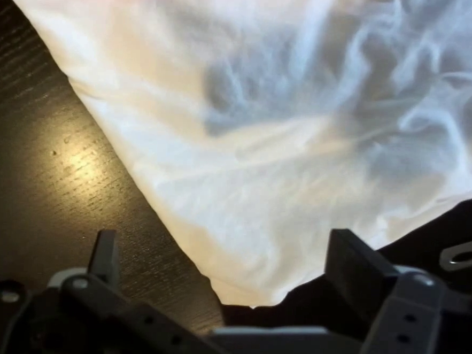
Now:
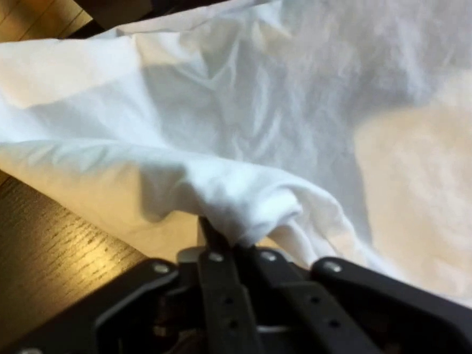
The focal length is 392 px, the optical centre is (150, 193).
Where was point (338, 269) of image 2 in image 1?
on the gripper
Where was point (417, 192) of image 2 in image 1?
out of view
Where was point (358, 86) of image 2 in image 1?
out of view
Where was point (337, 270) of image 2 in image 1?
on the gripper
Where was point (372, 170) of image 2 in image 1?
out of view
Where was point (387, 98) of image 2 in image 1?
out of view
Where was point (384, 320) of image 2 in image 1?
on the gripper
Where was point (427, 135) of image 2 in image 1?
out of view
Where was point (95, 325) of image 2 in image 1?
on the gripper
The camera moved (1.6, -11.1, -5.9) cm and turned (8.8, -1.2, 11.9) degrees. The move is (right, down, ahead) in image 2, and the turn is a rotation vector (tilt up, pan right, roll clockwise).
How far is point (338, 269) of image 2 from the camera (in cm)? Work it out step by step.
Match in image 1: it moves with the camera, so can't triangulate
Depth ≈ 11.8 cm
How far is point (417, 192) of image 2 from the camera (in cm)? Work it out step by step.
Match in image 1: out of view, so can't triangulate
Depth ≈ 25.1 cm
